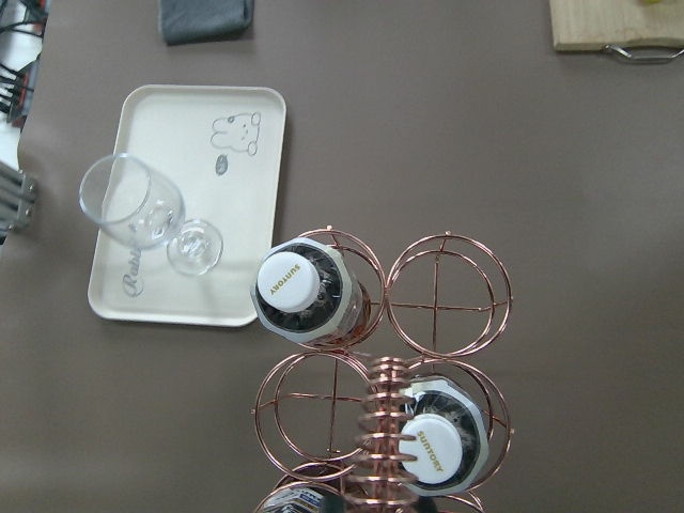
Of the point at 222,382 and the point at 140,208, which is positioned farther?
the point at 222,382

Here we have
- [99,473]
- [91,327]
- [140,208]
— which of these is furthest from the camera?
[91,327]

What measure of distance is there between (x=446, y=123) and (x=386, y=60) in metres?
0.121

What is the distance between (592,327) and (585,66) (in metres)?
0.336

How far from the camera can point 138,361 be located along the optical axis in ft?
1.953

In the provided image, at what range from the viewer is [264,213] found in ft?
2.049

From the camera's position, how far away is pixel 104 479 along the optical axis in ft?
1.862

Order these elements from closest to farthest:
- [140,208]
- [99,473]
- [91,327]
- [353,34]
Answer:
[140,208] < [99,473] < [91,327] < [353,34]

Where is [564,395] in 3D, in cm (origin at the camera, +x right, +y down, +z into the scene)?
(24.7, 15.2, 55.2)

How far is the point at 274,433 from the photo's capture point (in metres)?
0.566

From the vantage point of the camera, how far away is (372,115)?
64.7cm

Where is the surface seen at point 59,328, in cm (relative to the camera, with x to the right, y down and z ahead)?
(-34.9, 8.5, 61.1)

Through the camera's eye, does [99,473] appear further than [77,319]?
No

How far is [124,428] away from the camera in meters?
0.579

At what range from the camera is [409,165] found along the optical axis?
627 millimetres

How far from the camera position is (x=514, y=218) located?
1.973 ft

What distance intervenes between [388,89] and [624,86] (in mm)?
299

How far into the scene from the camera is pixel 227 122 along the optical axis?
65.7 cm

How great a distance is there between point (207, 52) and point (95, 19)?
0.181 meters

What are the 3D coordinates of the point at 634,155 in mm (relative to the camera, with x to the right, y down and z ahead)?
(358, -128, 609)

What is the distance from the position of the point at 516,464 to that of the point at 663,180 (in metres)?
0.380

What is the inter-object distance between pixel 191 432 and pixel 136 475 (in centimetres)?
7.8

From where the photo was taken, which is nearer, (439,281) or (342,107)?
(439,281)
